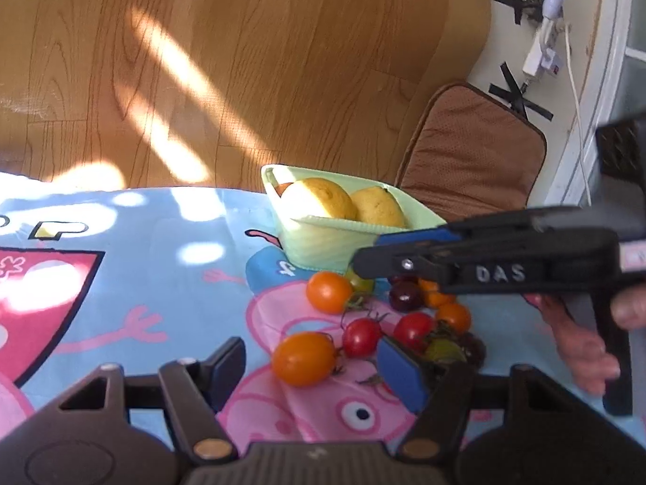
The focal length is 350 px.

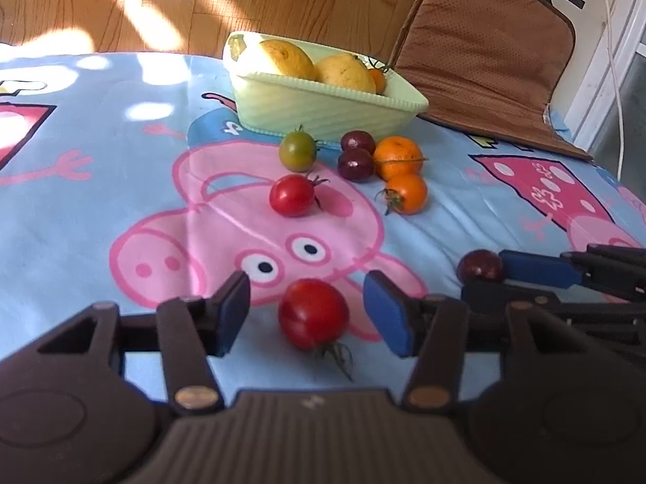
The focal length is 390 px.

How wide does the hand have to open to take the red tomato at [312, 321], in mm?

29 mm.

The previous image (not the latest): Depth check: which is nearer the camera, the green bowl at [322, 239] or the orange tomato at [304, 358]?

The orange tomato.

